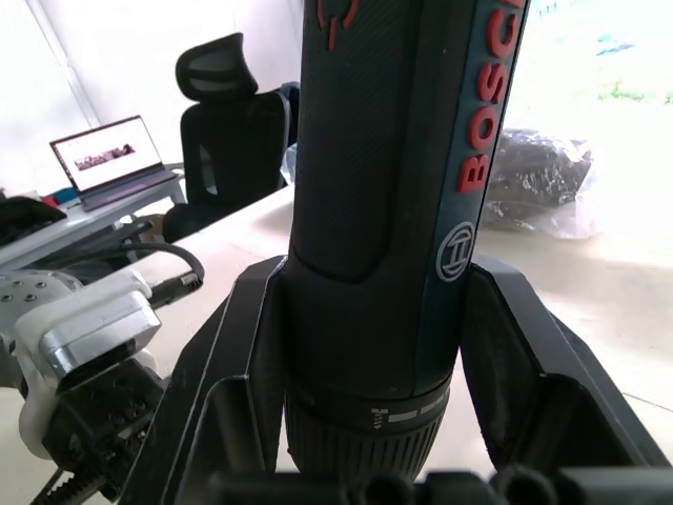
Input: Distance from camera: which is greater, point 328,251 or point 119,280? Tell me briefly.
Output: The more distant is point 119,280.
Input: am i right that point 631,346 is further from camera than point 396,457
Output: yes
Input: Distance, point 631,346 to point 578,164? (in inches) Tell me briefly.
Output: 7.1 inches or so.
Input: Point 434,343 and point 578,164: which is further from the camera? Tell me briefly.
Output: Point 578,164 is more distant.
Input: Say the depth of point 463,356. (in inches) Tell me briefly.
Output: About 3.3 inches from the camera.
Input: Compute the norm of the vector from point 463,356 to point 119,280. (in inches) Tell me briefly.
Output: About 5.7 inches, straight-line.
